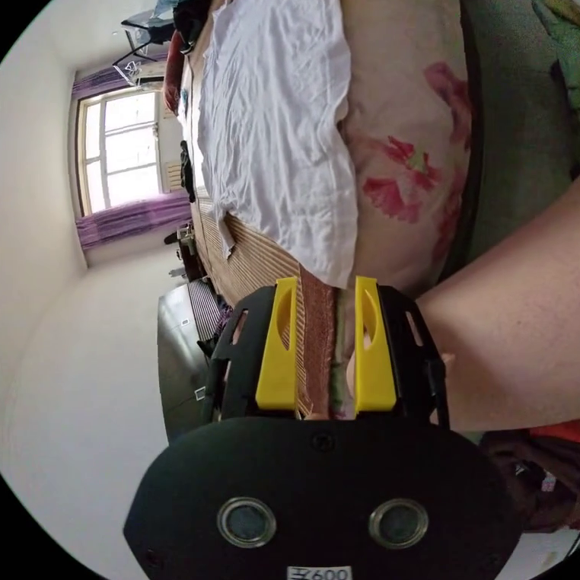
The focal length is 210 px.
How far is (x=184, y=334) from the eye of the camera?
192.7 centimetres

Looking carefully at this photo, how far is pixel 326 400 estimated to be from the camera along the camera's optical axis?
1.258ft

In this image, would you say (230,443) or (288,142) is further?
(288,142)

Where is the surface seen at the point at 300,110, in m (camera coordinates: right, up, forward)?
(0.004, 0.208, 0.197)

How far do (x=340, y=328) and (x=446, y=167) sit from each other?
0.802ft

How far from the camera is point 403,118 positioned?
14.6cm

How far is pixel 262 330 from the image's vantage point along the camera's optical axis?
9.0 centimetres

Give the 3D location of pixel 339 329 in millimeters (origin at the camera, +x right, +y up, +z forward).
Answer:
(67, -56, 290)

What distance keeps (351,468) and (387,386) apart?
3.2cm

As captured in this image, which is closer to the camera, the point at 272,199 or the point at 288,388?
the point at 288,388

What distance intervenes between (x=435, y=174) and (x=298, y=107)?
177 mm

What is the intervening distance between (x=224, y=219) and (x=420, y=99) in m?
0.692

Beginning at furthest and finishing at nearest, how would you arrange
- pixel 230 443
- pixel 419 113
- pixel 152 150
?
pixel 152 150
pixel 419 113
pixel 230 443

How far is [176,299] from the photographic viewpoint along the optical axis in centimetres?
249.2

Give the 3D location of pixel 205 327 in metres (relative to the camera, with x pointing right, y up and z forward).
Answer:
(-0.802, -0.352, 1.936)

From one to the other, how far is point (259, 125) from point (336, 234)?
24.9 cm

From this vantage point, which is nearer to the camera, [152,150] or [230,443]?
[230,443]

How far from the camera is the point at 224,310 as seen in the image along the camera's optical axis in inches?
46.63

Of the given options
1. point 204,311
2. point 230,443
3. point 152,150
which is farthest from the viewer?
point 152,150

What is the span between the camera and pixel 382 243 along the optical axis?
215mm

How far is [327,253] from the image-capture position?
9.57 inches

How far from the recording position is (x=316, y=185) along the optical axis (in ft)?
0.734

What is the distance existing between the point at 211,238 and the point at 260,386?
1161mm
